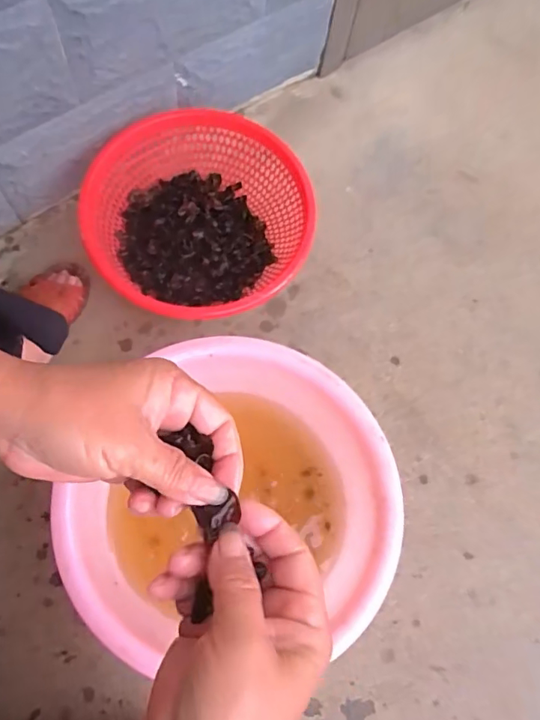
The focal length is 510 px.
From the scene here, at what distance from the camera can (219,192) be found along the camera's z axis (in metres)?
0.761

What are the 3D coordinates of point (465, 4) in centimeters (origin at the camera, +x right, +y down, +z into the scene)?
(32.7, -60.3, 97.0)

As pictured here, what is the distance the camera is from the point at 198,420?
25.1 cm

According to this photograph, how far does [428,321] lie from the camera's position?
0.759 metres

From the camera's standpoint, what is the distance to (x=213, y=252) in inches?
27.74

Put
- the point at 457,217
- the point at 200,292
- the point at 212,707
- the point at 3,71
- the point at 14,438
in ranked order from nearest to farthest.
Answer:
the point at 212,707
the point at 14,438
the point at 3,71
the point at 200,292
the point at 457,217

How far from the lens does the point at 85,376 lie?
218mm

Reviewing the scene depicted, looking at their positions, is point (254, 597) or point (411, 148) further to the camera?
point (411, 148)

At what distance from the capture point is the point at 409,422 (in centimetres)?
70.9

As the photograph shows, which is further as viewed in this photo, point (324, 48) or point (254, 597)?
point (324, 48)

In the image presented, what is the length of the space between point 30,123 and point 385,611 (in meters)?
0.741

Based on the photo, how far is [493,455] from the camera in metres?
0.707

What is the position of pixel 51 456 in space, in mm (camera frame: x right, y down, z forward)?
(-97, 44, 210)

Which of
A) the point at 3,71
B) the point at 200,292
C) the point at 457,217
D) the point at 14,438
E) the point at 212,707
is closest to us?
the point at 212,707

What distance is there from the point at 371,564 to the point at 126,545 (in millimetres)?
293

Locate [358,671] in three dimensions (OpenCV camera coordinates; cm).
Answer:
(10.5, 38.6, 59.8)

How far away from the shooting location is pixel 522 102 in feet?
2.948

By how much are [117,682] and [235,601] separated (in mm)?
482

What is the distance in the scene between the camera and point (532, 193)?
33.35 inches

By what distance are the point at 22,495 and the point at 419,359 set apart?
1.874ft

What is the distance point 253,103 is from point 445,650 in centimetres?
82.7

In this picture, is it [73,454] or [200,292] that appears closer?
[73,454]

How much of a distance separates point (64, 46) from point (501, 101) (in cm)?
67.5
